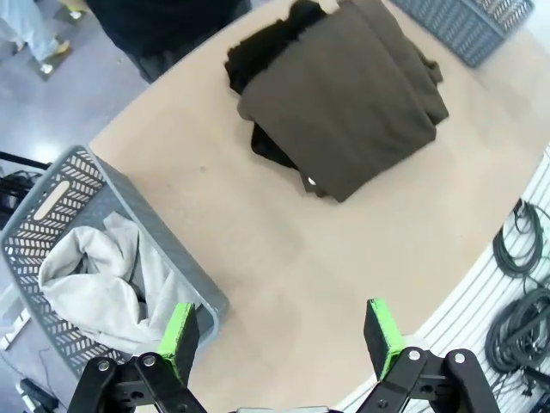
Less than 100cm from the camera: is that where pixel <343, 303> is? Answer yes or no. Yes
Less than 20cm from the camera: is that where pixel <501, 277> is? Answer yes or no. No
Less than 50cm from the camera: is that where pixel <445, 110> is? Answer yes or no. Yes
Less than 60cm from the camera: is that where pixel <34, 372> is? Answer yes or no. No
Less than 320cm from the camera: is that where pixel <79, 52> is? Answer yes or no. Yes
Less than 200cm from the camera: is that where pixel <10, 286> is? Answer yes or no. Yes
